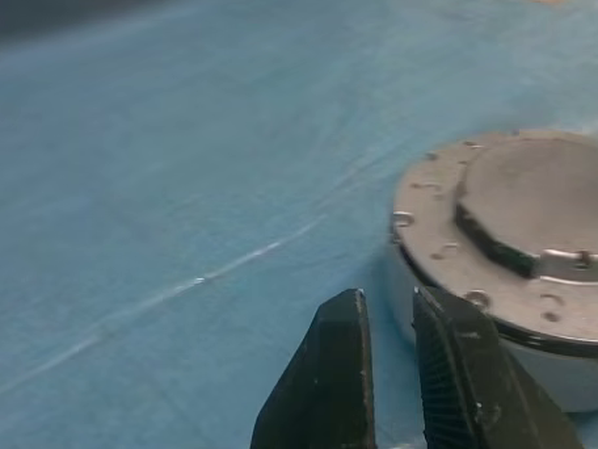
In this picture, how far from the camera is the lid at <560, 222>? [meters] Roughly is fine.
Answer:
The lid at <560, 222> sits about 0.13 meters away.
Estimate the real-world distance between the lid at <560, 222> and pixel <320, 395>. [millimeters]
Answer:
Around 93 millimeters, point to point.
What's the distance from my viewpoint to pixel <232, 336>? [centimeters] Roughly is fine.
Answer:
Maybe 17 centimeters.
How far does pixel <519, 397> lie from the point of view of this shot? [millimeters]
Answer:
Roughly 65 millimeters from the viewpoint.
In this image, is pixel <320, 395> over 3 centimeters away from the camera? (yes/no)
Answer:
Yes
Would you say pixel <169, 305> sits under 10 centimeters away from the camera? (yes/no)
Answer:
No
